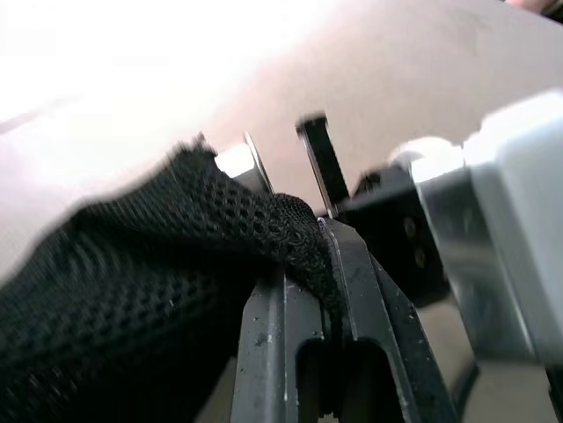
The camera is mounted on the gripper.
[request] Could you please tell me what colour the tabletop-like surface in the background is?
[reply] The surface in the background is a pale, whitish grey.
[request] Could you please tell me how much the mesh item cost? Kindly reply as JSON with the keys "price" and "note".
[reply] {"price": null, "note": "The price of the mesh item can't be told from the photo."}
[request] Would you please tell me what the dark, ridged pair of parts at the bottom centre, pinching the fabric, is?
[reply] It appears to be the pair of fingers of a gripper.
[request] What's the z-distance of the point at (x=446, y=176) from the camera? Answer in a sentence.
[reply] It's roughly 7.7 cm from the lens.
